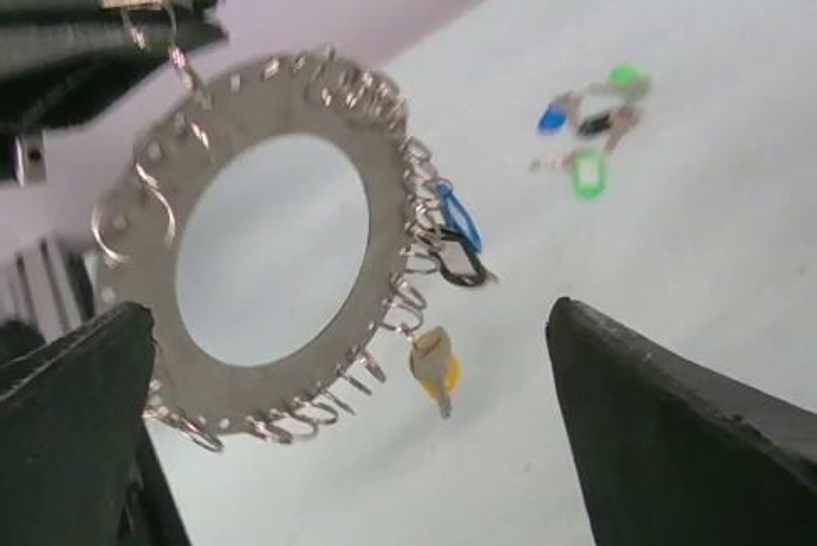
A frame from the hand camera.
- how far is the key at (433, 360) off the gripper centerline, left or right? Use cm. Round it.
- 5cm to the right
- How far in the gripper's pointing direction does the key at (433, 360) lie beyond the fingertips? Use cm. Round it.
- 14cm
